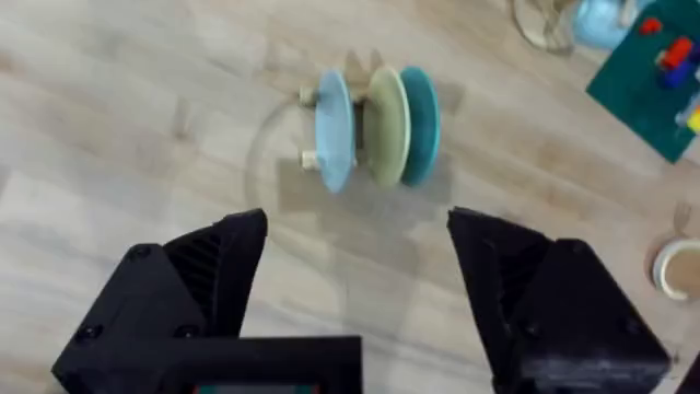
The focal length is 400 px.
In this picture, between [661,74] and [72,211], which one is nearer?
[72,211]

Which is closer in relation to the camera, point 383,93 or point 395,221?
point 383,93

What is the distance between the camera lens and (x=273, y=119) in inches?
16.70

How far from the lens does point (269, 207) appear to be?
441 millimetres

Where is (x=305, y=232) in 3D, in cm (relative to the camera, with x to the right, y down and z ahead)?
(-5.6, 4.7, 45.3)

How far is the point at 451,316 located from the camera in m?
0.500

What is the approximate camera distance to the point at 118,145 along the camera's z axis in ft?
1.334

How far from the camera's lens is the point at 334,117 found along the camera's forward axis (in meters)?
0.365

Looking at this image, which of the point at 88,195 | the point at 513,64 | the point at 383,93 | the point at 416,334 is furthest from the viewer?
the point at 416,334

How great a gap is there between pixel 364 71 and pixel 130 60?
0.234 m

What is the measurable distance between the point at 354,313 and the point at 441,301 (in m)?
0.108

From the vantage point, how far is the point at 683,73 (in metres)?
0.456

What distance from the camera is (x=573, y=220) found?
49.9cm

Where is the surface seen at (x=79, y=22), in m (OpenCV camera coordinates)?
(-0.263, -0.161, 0.381)

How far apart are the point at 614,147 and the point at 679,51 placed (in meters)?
0.121

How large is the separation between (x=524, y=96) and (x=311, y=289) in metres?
0.332

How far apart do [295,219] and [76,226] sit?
0.743 ft

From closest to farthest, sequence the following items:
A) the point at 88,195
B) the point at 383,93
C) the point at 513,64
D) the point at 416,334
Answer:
the point at 383,93 < the point at 88,195 < the point at 513,64 < the point at 416,334

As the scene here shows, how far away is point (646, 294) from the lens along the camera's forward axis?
537 mm

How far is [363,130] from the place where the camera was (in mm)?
433

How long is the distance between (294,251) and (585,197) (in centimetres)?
36.2

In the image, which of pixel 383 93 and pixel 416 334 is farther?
pixel 416 334

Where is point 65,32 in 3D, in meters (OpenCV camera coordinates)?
(-0.276, -0.152, 0.381)
